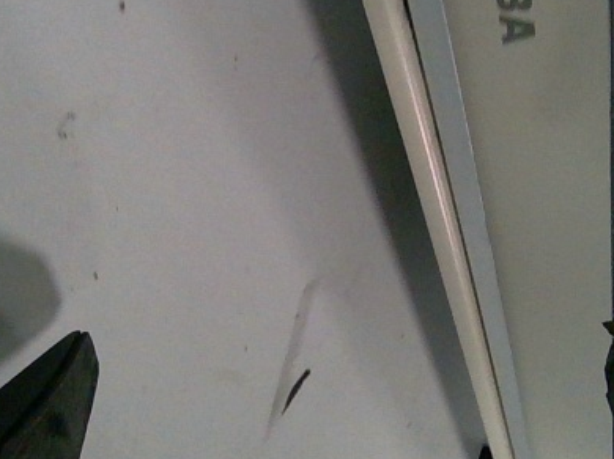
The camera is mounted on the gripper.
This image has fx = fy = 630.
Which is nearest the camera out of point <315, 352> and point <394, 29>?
point <394, 29>

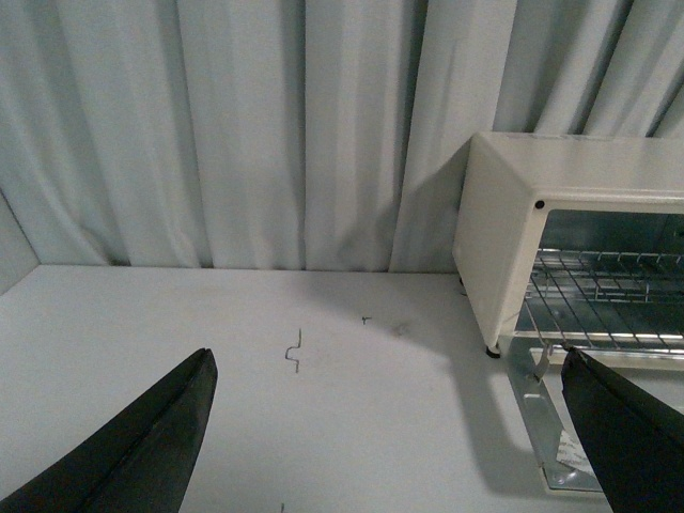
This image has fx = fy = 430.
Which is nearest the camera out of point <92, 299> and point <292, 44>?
point <292, 44>

